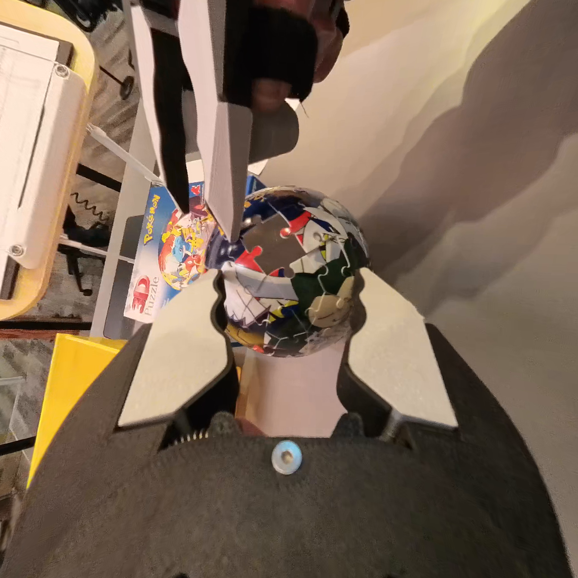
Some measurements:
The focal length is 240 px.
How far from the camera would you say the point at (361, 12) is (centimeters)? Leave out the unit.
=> 28
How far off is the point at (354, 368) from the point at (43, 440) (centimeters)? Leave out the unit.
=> 49
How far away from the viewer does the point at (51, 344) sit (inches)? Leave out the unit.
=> 102
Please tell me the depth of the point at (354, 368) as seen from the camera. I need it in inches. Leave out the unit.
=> 3
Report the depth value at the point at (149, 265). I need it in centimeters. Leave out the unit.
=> 33
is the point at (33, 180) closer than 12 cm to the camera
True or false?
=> False.
